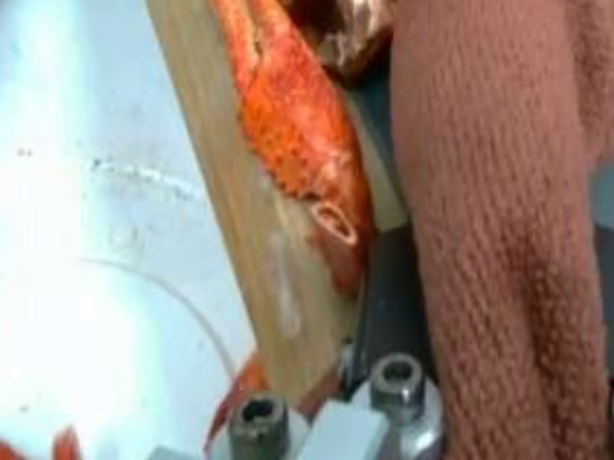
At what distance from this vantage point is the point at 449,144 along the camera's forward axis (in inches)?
4.03

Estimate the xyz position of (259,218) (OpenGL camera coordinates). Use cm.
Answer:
(-0.9, 0.2, -15.0)

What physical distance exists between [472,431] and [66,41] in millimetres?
256

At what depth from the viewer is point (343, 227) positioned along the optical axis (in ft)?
0.465

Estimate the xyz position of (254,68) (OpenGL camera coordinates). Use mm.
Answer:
(-10, 25, -151)

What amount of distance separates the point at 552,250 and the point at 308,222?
0.060m

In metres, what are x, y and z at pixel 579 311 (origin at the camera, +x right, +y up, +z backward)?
(0.037, -0.008, -0.092)

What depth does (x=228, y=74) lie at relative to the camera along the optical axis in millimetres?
158

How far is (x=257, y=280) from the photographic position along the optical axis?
0.148m

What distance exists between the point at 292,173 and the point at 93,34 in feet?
0.612

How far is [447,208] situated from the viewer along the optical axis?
100mm

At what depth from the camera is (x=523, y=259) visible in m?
0.095

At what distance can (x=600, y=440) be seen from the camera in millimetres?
88

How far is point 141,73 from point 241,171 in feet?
0.551

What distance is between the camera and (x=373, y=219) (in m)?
0.143

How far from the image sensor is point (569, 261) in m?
0.094

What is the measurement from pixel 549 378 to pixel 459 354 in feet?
0.040
